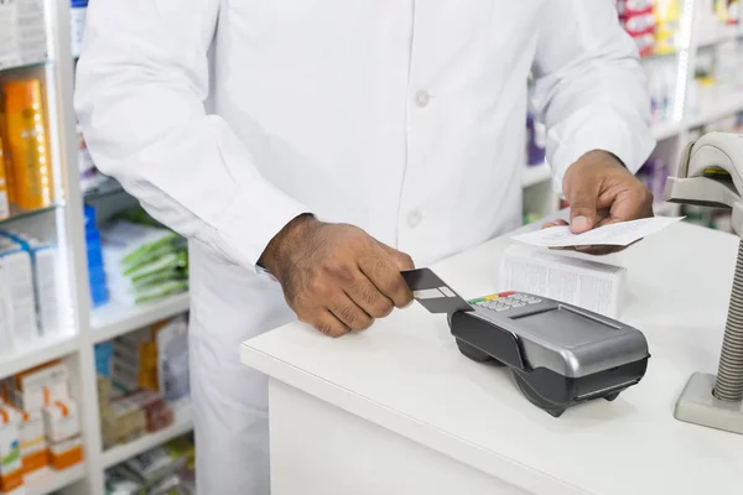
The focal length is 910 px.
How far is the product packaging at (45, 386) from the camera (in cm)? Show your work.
Endpoints: (15, 395), (68, 377)
Actual span ≈ 12.3 cm
Span in pixels = √((68 - 15)² + (395 - 377)²) = 56 px
Distance = focal length × actual span / span in pixels = 910 × 12.3 / 56 = 199.9 cm
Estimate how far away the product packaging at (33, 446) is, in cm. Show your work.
Endpoints: (24, 410), (31, 473)
Actual span ≈ 13.7 cm
Span in pixels = √((31 - 24)² + (473 - 410)²) = 63 px
Distance = focal length × actual span / span in pixels = 910 × 13.7 / 63 = 197.9 cm
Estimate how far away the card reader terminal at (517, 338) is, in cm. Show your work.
Endpoints: (402, 274), (649, 357)
Actual span ≈ 26.7 cm
Span in pixels = √((649 - 402)² + (357 - 274)²) = 261 px
Distance = focal length × actual span / span in pixels = 910 × 26.7 / 261 = 93.1 cm
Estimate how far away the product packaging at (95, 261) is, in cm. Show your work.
Endpoints: (87, 204), (101, 305)
Actual span ≈ 22.9 cm
Span in pixels = √((101 - 87)² + (305 - 204)²) = 102 px
Distance = focal length × actual span / span in pixels = 910 × 22.9 / 102 = 204.3 cm
